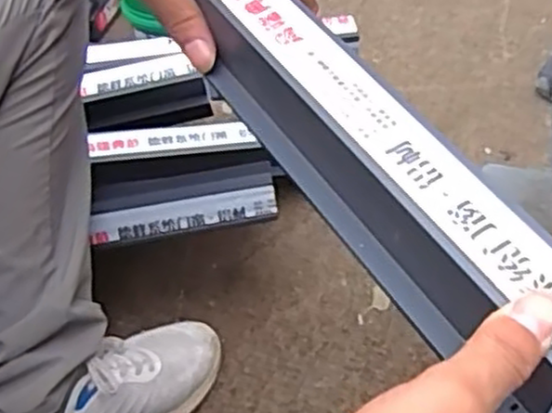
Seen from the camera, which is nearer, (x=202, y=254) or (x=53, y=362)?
(x=53, y=362)

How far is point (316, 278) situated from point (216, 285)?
11.7 centimetres

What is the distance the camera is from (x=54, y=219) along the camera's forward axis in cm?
66.1

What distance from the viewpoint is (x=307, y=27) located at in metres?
0.395

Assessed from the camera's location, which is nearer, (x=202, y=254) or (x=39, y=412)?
(x=39, y=412)

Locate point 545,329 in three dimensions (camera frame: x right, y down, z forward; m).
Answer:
(0.099, 0.045, 0.268)

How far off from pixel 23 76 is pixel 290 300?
1.278ft

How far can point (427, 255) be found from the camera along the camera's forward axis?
31.7 centimetres

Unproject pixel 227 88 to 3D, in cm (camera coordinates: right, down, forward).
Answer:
(-2.9, -7.0, 43.6)

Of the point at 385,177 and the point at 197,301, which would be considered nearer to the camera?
the point at 385,177

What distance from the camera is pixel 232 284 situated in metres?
0.871

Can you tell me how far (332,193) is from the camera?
376 mm

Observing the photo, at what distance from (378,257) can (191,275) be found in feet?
1.818

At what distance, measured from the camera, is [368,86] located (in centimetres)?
36.5

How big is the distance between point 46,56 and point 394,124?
38.5 cm

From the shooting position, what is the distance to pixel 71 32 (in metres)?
0.647

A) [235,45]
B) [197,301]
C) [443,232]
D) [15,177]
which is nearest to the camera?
[443,232]

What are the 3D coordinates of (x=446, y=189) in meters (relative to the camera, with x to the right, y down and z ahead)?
(0.076, -0.008, 0.323)

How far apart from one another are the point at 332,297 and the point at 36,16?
1.446 ft

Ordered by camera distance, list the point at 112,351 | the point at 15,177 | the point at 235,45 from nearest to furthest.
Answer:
the point at 235,45 → the point at 15,177 → the point at 112,351

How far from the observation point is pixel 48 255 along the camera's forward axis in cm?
66.0

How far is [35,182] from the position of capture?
0.645 meters

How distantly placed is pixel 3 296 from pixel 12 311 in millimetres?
15
